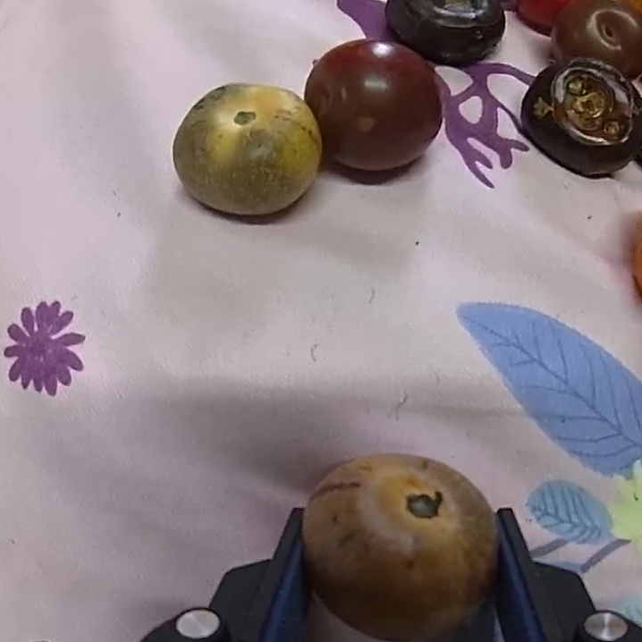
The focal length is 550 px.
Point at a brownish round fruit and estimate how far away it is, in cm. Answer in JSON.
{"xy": [397, 534], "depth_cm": 9.9}
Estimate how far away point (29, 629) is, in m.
0.10
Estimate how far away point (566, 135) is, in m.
0.16
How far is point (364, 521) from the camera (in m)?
0.10
